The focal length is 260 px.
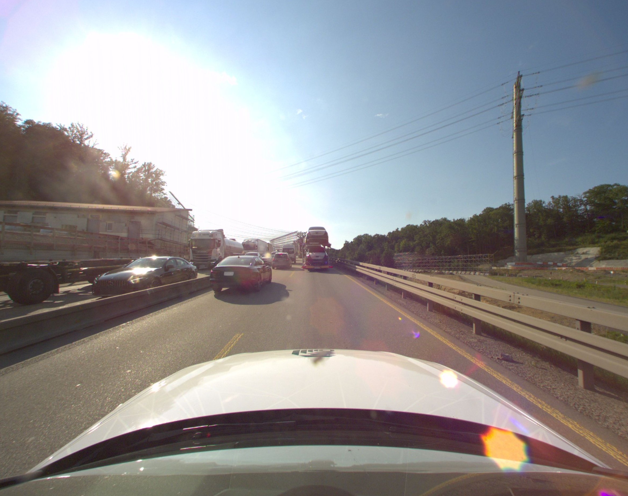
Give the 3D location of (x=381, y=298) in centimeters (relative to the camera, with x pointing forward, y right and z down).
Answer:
(852, 221, 164)

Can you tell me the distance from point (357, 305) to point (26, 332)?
679cm

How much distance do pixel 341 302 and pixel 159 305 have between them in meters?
5.43

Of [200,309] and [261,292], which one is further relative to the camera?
[261,292]

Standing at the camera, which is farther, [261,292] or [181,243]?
[181,243]

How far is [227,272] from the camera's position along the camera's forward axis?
30.9 feet

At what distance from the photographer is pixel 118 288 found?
854 centimetres

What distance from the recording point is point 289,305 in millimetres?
7575

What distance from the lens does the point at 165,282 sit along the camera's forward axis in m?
9.64

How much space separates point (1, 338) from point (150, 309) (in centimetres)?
320

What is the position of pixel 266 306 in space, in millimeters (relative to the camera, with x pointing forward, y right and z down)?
(7369, -1357, 1654)

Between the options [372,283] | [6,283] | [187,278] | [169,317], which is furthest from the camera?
[372,283]

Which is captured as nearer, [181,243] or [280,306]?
[280,306]

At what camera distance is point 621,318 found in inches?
104

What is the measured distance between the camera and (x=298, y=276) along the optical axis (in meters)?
17.3

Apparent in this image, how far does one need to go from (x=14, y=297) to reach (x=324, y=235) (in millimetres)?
16517

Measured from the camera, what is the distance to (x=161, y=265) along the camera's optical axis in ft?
39.1

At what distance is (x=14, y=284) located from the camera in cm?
740

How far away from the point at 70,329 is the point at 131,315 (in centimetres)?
148

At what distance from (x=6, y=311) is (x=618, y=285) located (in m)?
105

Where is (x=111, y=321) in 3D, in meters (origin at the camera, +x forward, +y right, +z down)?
(5.81, -4.63, 1.65)

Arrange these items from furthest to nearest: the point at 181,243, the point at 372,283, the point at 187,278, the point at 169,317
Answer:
the point at 181,243 → the point at 372,283 → the point at 187,278 → the point at 169,317

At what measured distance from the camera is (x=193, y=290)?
33.5 feet
